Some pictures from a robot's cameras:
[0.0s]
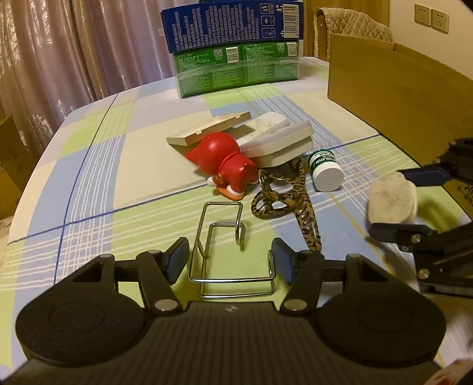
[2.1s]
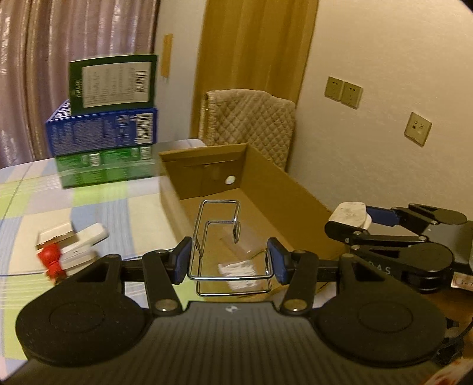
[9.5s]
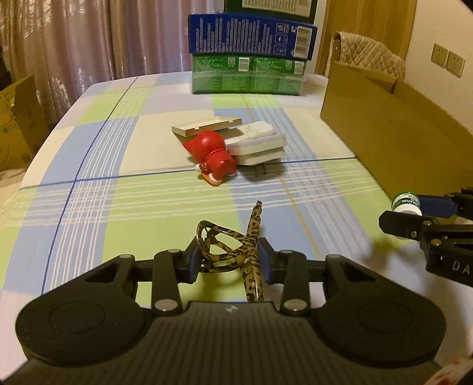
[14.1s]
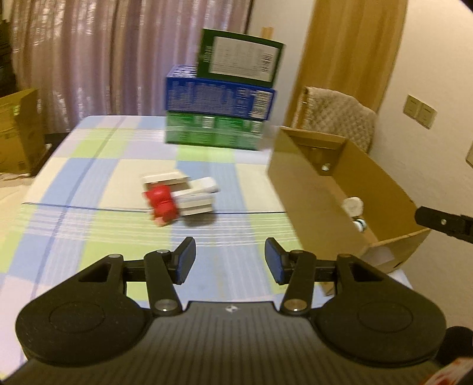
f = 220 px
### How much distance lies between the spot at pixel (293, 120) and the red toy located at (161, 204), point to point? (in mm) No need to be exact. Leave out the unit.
648

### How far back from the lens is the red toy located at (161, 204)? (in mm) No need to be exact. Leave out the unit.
362

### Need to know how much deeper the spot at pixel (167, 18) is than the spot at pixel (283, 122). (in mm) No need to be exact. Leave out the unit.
223

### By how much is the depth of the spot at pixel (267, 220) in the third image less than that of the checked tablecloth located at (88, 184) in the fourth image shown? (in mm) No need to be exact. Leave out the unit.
167

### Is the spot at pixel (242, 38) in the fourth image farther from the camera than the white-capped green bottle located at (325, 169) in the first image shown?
yep

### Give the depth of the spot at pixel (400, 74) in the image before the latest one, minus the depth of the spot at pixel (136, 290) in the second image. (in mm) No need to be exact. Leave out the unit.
324

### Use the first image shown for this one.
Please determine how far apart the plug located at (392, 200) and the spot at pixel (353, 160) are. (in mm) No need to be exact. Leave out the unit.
106

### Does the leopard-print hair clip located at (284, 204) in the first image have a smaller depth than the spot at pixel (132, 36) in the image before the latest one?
yep

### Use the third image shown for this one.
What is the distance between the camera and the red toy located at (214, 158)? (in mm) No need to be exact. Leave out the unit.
259

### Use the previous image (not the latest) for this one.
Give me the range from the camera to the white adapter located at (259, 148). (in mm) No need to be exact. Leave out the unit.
248

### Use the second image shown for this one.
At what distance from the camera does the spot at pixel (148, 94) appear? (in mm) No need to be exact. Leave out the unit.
437

